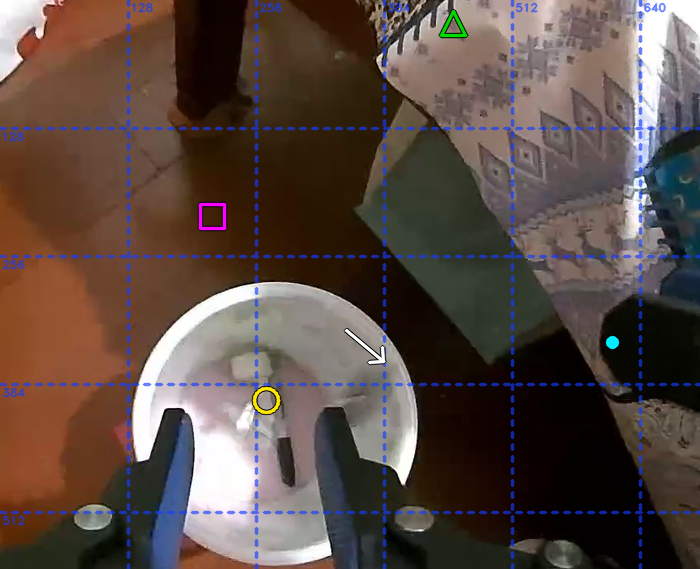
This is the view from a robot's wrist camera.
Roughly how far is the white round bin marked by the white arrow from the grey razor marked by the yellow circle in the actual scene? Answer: 17.5 centimeters.
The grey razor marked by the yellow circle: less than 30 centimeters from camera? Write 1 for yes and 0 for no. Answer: 0
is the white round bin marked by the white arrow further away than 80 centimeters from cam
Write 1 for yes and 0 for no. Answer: 0
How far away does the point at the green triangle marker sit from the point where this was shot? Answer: 18.1 centimeters.
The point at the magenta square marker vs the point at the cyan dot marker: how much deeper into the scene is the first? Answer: 43.9 centimeters.
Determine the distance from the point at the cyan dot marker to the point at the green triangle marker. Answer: 14.6 centimeters.
